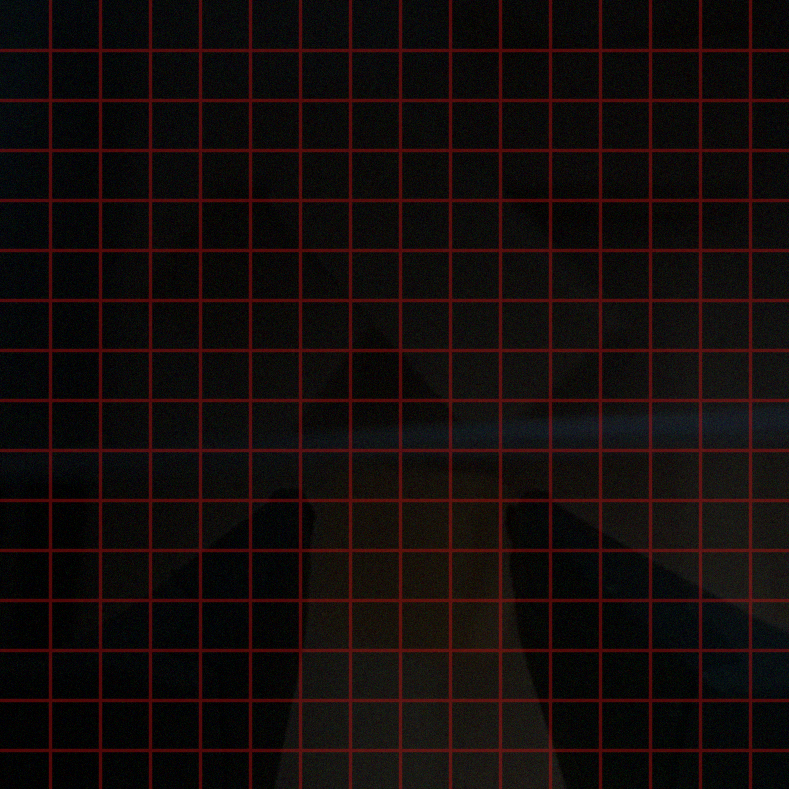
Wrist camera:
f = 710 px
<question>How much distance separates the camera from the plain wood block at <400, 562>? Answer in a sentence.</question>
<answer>The scene depth at the plain wood block at <400, 562> is 0.123 m.</answer>
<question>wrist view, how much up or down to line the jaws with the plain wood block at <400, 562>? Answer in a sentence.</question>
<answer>In the gripper's frame, the plain wood block at <400, 562> sits relative to its pointing line, up or down, at 0.012 m down.</answer>
